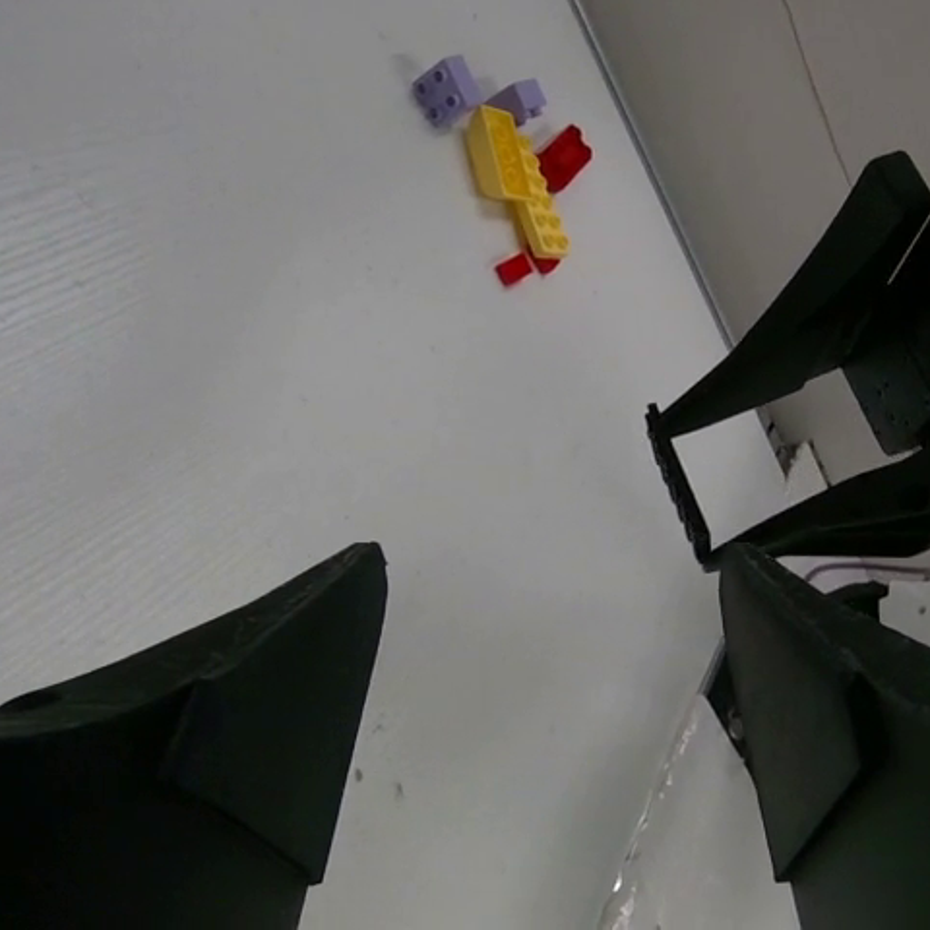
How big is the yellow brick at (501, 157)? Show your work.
Actual size ≈ 6.7 cm
Endpoints: (484, 105), (516, 200)
Apparent size = sqrt((516 - 484)^2 + (200 - 105)^2) = 100 px
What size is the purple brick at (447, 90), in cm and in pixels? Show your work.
Actual size ≈ 3.8 cm
Endpoints: (422, 106), (472, 76)
Apparent size = sqrt((472 - 422)^2 + (106 - 76)^2) = 58 px
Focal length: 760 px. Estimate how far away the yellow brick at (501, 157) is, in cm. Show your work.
Distance = focal length * actual size / apparent size = 760 * 6.7 / 100 = 50.9 cm
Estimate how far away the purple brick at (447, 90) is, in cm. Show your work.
Distance = focal length * actual size / apparent size = 760 * 3.8 / 58 = 49.8 cm
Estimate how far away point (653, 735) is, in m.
0.56
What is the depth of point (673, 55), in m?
0.72
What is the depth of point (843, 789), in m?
0.08
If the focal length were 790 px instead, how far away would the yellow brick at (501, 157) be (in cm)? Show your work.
Distance = focal length * actual size / apparent size = 790 * 6.7 / 100 = 52.9 cm
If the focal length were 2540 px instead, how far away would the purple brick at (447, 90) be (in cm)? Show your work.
Distance = focal length * actual size / apparent size = 2540 * 3.8 / 58 = 166.4 cm
